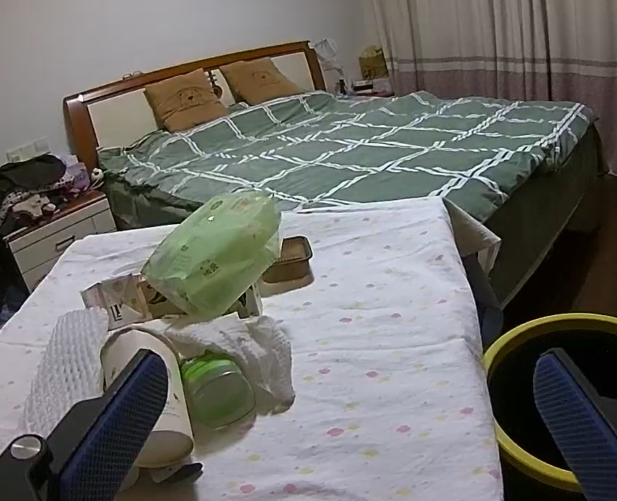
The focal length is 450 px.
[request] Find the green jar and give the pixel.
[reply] column 217, row 390
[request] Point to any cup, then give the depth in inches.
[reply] column 168, row 440, 11 inches
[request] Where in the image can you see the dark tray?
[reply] column 293, row 260
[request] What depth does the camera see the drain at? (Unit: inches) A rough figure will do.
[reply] Drain not visible.
